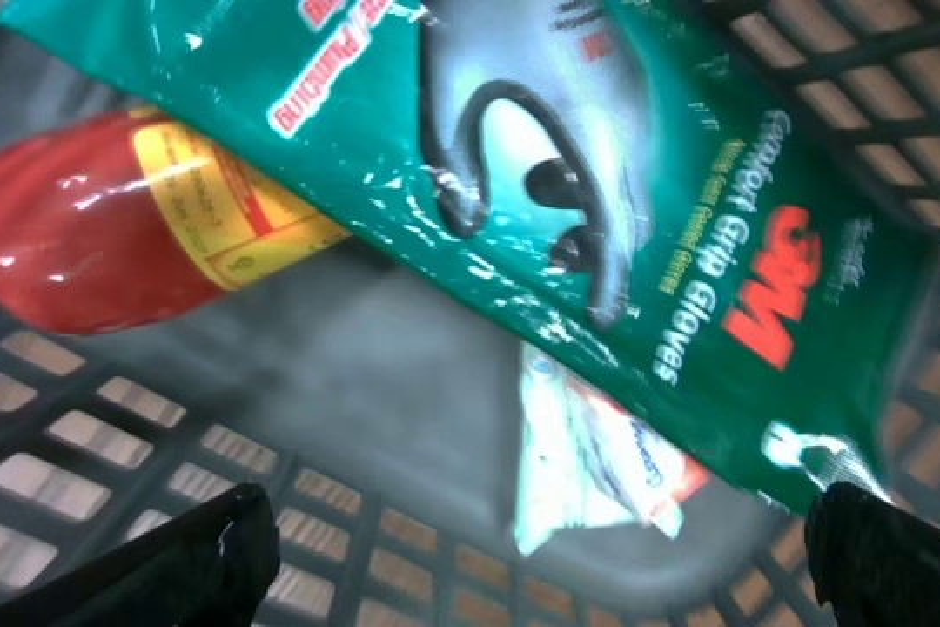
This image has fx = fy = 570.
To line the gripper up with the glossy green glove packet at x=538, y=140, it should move 2 millimeters to the left and 46 millimeters up.
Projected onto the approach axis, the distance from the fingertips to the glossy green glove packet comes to 95 millimeters.
